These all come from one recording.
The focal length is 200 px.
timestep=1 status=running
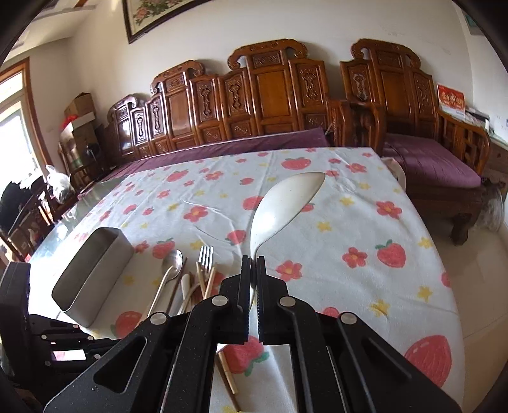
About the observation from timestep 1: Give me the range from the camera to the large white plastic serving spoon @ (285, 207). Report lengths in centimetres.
12.0
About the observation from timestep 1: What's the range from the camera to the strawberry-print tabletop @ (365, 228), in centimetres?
27.9
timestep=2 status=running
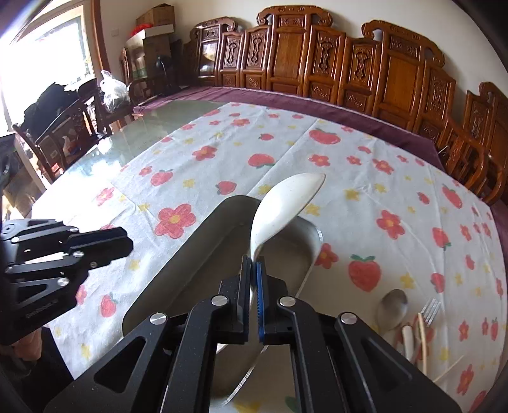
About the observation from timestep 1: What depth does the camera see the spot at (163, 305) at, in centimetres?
24.0
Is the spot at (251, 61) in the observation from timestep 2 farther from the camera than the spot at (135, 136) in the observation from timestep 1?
Nope.
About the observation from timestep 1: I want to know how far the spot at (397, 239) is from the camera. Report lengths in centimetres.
24.5
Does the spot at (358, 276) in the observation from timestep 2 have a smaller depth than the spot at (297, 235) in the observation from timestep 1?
Yep.
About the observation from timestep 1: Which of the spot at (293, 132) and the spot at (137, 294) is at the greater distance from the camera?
spot at (293, 132)
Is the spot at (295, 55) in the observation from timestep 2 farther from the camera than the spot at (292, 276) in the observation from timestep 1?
Yep.
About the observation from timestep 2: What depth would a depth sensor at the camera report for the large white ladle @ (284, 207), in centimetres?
11.6
